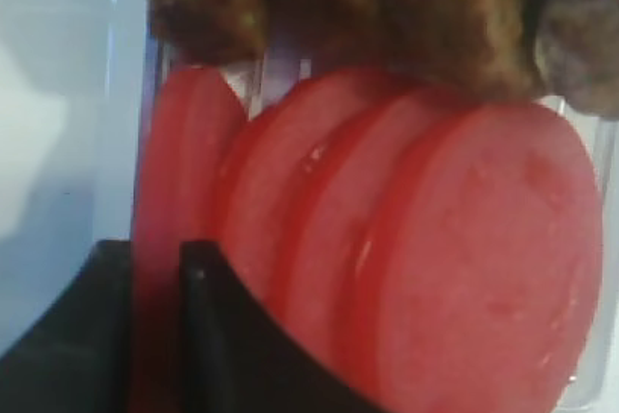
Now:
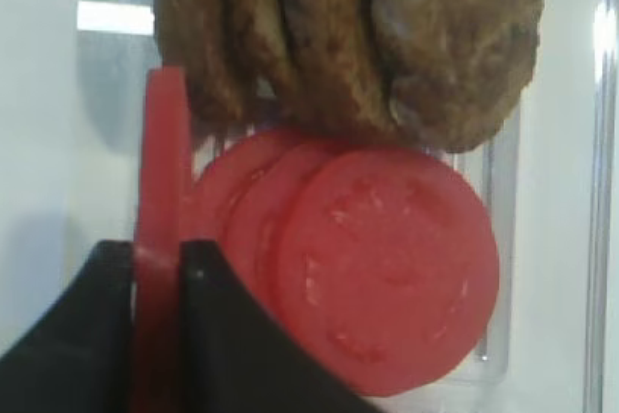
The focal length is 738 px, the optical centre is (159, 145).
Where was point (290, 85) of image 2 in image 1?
[365, 9]
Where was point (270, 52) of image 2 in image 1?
out of view
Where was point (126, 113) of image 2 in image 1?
[62, 27]
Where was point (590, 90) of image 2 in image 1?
out of view
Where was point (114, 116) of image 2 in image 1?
[42, 31]
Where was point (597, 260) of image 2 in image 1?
out of view
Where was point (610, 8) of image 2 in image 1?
out of view
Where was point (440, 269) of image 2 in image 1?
[544, 281]
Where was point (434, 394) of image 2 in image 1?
out of view
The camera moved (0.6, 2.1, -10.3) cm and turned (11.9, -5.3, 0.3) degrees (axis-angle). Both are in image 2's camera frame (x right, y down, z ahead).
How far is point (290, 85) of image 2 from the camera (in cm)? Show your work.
In image 1: (365, 9)
Lens distortion: small
With the camera's turn undone = (365, 9) rotated by (-11.9, 5.3, -0.3) degrees = (436, 161)
Disparity in x = 436 - 290 = 146 px
Pixels from centre = 436 - 159 = 277 px
Depth = (focal length * move right - pixels from centre * move ahead) / disparity = (738 * 0.6 - 277 * (-10.3)) / 146 = (442.8 - (-2853.1)) / 146 = 3295.9 / 146 = 22.6 cm
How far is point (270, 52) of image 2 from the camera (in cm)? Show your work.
In image 1: out of view, so can't triangulate
Estimated depth ≈ 21.8 cm
